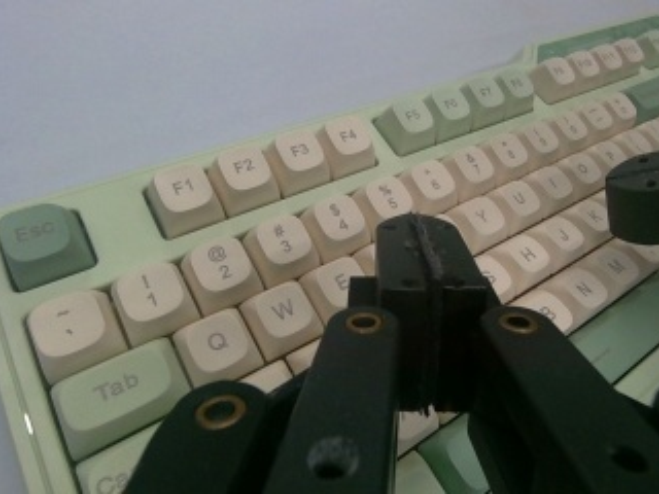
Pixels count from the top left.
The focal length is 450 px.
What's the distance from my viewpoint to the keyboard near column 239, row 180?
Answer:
I'd say 13.7 cm.
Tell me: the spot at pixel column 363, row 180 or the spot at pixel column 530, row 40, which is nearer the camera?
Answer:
the spot at pixel column 363, row 180
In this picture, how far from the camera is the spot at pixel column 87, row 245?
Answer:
Depth: 12.8 cm.
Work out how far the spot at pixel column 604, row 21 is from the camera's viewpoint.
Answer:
Looks like 31.0 cm.
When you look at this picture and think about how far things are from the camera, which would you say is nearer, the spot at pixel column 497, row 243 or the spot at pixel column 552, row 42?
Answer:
I'd say the spot at pixel column 497, row 243.
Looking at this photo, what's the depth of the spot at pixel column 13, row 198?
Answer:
Its depth is about 16.9 cm.
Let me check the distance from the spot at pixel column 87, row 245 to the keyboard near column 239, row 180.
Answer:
Approximately 4.5 cm.
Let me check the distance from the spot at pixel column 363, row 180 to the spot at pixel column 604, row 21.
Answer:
About 28.5 cm, straight-line.
